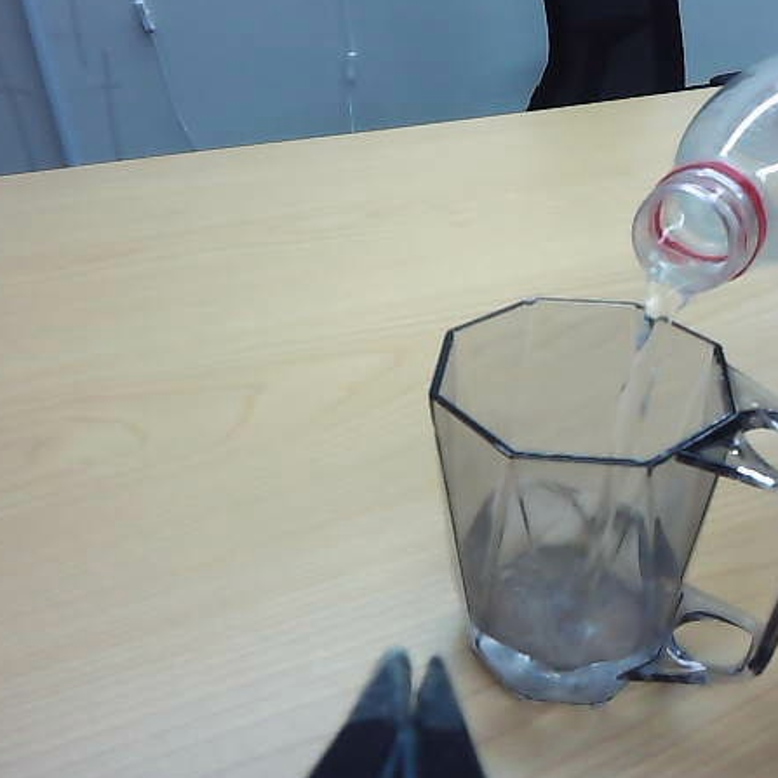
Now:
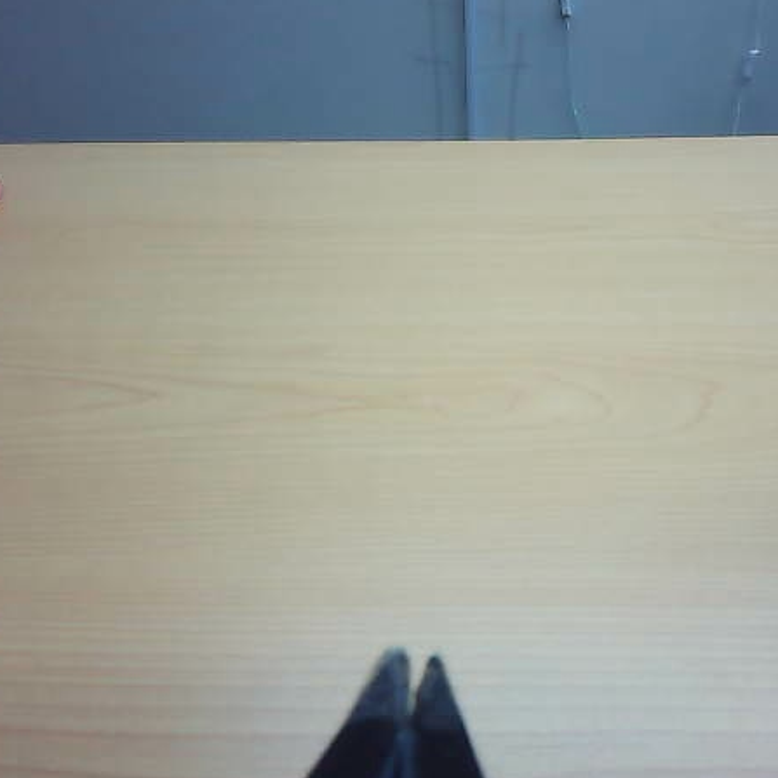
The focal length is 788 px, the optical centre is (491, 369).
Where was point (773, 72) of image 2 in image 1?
[375, 72]
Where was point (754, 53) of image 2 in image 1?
[352, 55]
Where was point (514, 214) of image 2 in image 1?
[52, 250]
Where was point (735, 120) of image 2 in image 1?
[351, 121]
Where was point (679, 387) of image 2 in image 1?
[222, 398]
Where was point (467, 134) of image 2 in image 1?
[67, 165]
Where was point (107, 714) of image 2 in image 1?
out of view
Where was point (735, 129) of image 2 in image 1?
[353, 130]
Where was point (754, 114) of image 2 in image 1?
[367, 113]
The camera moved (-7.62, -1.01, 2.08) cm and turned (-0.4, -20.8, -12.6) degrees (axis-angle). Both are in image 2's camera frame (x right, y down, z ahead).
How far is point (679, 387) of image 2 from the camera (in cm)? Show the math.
In image 1: (222, 398)
Lens distortion: small
With the camera's turn undone = (222, 398) rotated by (0.4, 20.8, 12.6) degrees = (516, 365)
Parallax in x = 516 - 679 = -163 px
Pixels from centre = 516 - 491 = 25 px
Depth = (focal length * move right - pixels from centre * move ahead) / parallax = (788 * (-7.62) - 25 * 2.08) / (-163) = (-6004.56 - 52) / (-163) = -6056.56 / (-163) = 37.2 cm
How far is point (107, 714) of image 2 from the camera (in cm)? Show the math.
In image 1: out of view, so can't triangulate
Estimated depth ~ 23.8 cm
